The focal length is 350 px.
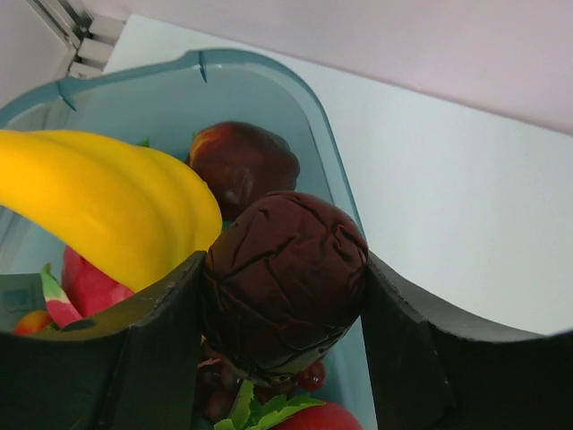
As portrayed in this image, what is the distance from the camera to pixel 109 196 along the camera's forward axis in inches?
5.83

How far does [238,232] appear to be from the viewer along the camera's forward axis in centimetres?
11.5

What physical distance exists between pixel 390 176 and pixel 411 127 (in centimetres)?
5.2

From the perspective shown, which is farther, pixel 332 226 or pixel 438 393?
pixel 332 226

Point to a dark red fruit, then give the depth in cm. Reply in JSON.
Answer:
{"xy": [243, 161], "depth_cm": 24.2}

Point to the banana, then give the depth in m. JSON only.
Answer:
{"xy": [99, 202], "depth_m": 0.145}

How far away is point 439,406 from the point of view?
2.70 inches

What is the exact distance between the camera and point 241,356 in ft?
0.374

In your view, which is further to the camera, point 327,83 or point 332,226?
point 327,83

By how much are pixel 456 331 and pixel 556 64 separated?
28.2 centimetres

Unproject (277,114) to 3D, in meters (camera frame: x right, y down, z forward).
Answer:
(-0.009, -0.075, 0.261)

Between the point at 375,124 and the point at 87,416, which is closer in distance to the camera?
the point at 87,416

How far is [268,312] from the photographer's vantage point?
0.107 metres

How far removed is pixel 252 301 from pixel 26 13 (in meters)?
0.387

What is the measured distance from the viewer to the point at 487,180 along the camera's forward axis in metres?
0.309

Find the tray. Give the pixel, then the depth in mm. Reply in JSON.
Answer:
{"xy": [269, 75], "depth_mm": 248}

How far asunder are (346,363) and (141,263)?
0.160 meters

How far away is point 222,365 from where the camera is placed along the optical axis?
0.212 metres

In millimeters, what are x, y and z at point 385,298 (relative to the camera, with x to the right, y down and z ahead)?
(28, 25, 101)

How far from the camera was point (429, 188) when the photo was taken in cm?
30.8
